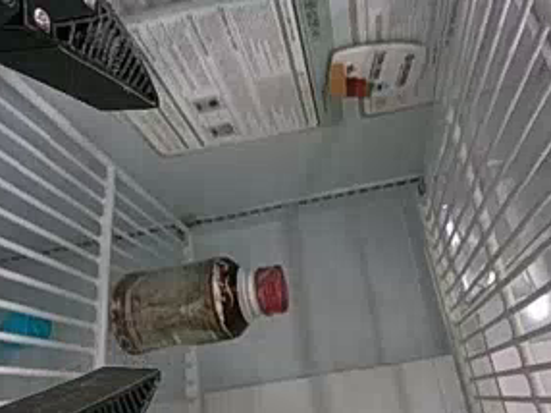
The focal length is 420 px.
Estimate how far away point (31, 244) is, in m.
0.467
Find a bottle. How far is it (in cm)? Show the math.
Location: (191, 303)
Endpoints: (111, 319), (285, 287)
Size in pixels = sqrt((285 - 111)**2 + (319 - 287)**2) = 177 px
True size ~ 12.9 cm
Depth = focal length * true size / size in pixels = 420 * 12.9 / 177 = 30.6 cm
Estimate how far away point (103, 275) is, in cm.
31.0
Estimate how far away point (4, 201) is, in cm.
38.9
